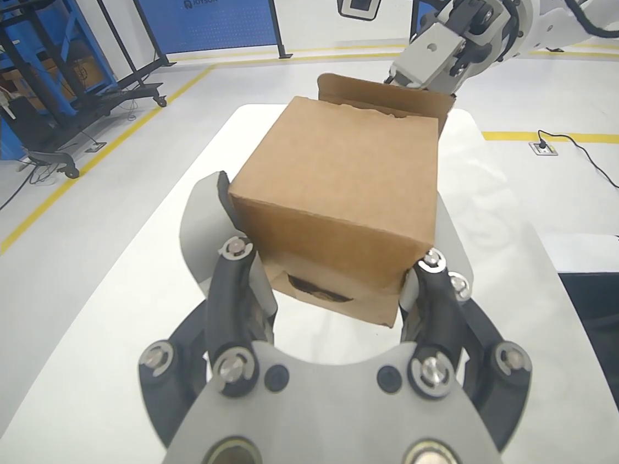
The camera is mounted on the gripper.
The breadth of the brown carton at (336, 195) is about 7.5 centimetres.
Along its longest axis, the brown carton at (336, 195) measures 11.4 centimetres.
